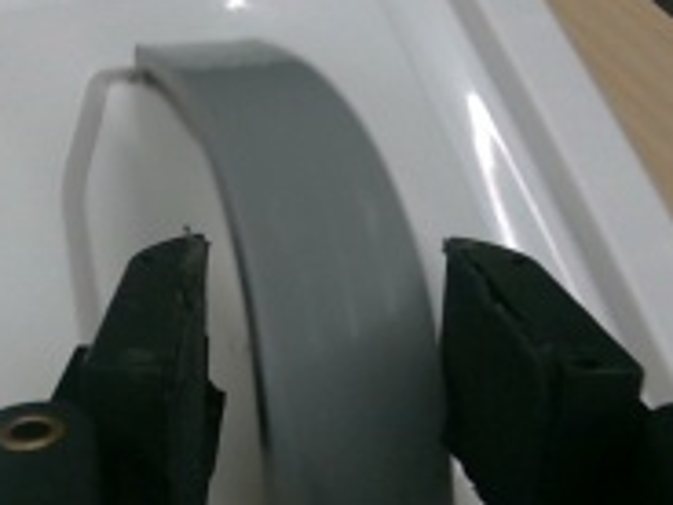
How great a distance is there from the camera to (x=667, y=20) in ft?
1.258

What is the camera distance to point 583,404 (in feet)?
0.250

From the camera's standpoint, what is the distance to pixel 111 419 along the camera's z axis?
2.84 inches

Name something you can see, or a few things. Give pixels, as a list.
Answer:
- arched grey handle (309, 177)

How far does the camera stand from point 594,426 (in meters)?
0.077

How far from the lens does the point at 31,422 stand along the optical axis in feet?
0.226

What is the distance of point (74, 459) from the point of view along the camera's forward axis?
64mm
